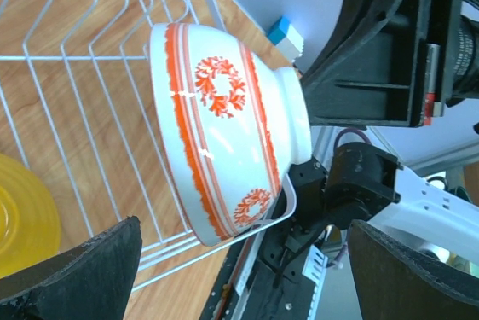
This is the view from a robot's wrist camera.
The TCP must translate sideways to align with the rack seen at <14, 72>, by 21 cm left.
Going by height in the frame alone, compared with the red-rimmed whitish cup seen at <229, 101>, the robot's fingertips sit lower.
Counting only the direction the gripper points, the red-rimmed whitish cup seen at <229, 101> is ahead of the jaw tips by 4 cm.
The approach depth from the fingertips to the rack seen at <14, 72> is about 20 cm.
